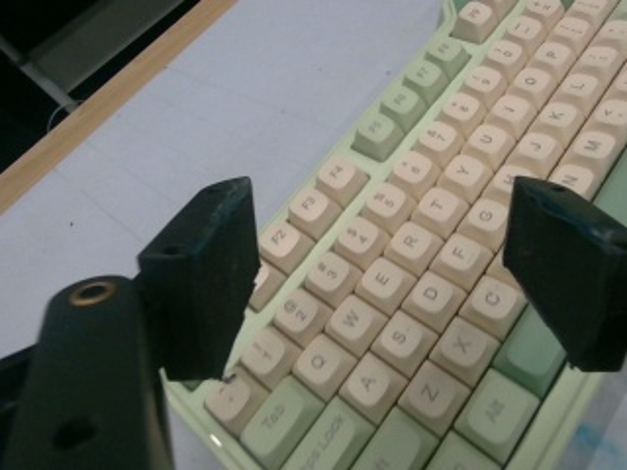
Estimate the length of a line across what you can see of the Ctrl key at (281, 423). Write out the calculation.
Actual span: about 1.7 cm
Edge pixels: (259, 407), (300, 438)
Apparent span = sqrt((300 - 259)^2 + (438 - 407)^2) = 51 px
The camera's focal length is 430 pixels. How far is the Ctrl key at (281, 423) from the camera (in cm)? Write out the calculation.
Depth = focal length * actual span / apparent span = 430 * 1.7 / 51 = 14.3 cm
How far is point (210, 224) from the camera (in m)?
0.084
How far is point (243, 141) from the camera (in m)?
0.277
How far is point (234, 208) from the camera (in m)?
0.094
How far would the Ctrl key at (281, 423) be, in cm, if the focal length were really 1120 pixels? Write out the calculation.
Depth = focal length * actual span / apparent span = 1120 * 1.7 / 51 = 37.3 cm
